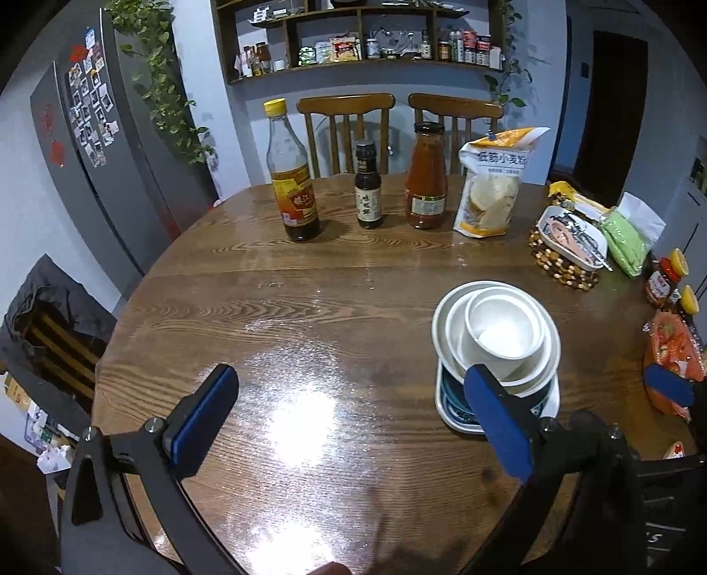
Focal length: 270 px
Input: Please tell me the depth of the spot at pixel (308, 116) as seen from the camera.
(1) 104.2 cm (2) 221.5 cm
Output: 1
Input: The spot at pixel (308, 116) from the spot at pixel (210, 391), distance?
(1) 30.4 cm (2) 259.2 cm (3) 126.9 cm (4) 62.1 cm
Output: 3
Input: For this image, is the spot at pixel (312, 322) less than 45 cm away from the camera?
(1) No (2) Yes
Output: 2
